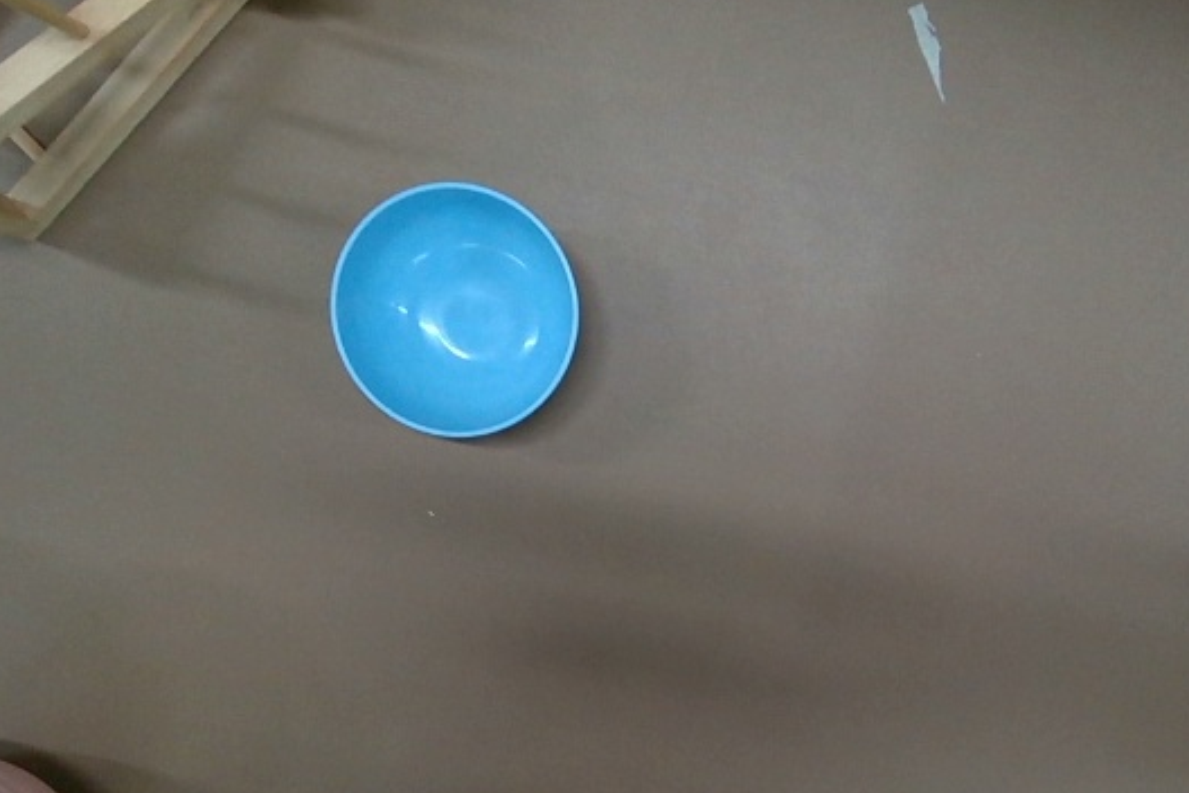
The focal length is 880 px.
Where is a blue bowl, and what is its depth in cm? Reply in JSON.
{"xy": [456, 291], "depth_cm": 50.3}
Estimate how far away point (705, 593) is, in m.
0.540
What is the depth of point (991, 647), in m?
0.541
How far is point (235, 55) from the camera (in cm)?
49.6
